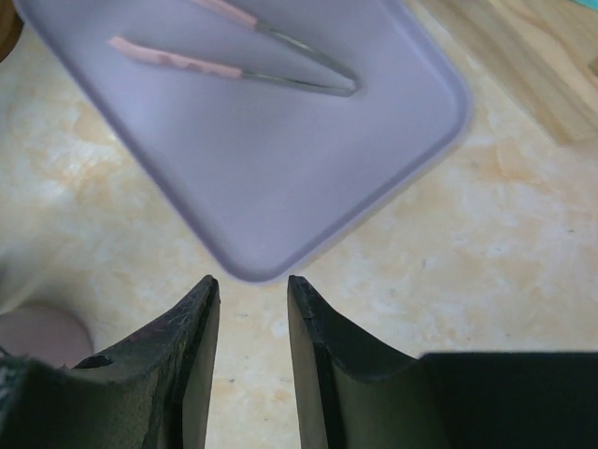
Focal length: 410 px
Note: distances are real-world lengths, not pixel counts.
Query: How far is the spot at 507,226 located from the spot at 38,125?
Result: 371 millimeters
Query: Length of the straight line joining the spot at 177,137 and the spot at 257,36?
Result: 96 millimeters
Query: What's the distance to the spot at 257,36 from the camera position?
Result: 301 millimeters
